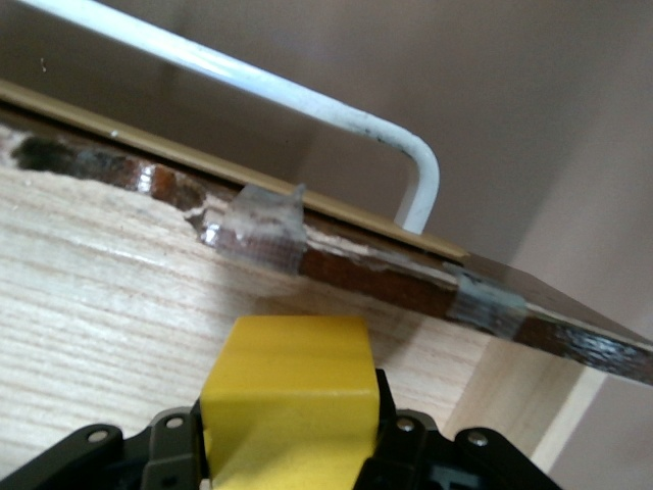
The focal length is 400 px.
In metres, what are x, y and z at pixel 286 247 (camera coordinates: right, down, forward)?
(-0.011, 0.000, 0.105)

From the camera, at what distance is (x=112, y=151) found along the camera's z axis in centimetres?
10.2

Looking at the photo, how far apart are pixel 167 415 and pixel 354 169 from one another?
0.625ft

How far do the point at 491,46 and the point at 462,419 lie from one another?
21.6cm

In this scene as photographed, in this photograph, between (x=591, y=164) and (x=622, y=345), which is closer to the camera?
(x=622, y=345)

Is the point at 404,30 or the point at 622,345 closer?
the point at 622,345

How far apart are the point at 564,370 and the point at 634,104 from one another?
217 millimetres

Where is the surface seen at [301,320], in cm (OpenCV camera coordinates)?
(-1.1, 3.0, 16.1)

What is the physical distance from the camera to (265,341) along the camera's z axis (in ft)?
0.468

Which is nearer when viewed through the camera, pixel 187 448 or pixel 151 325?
pixel 187 448

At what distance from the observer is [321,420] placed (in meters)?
0.117

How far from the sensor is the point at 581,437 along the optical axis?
36.1 centimetres

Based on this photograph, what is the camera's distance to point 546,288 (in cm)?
18.7

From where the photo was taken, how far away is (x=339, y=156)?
0.261 m

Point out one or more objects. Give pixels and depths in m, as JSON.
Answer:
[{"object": "handle", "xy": [306, 102], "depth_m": 0.129}, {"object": "block", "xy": [287, 388], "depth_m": 0.117}, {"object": "pale floor", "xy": [103, 296], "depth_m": 0.174}]

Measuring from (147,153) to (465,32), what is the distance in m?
0.212

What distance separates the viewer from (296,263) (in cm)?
10.7

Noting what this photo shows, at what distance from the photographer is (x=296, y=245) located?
0.105 metres
